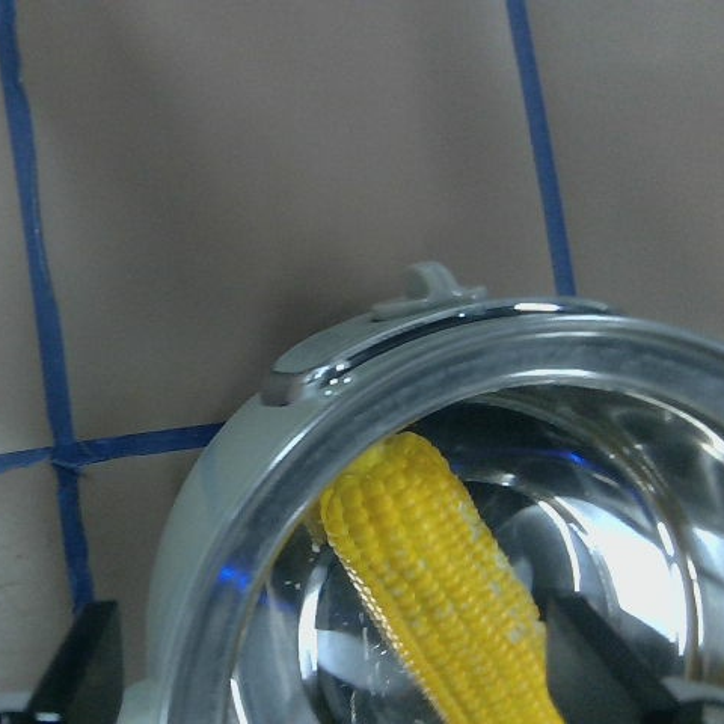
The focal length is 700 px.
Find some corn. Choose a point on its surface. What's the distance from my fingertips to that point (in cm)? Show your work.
Where the fingertips would meet: pixel (328, 615), depth ≈ 16.0 cm
Corn: pixel (442, 595), depth ≈ 22.9 cm
Ahead = object depth - fingertip depth = 22.9 - 16.0 = 6.9 cm
Right of the fingertips ≈ 4.3 cm
Down from the fingertips ≈ 1.8 cm
Total distance = sqrt(ahead^2 + right^2 + down^2) = sqrt(6.9^2 + 4.3^2 + 1.8^2) = 8.3 cm
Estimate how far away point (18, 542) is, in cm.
30.1
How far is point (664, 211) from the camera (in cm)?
34.5
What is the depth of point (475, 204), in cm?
33.3
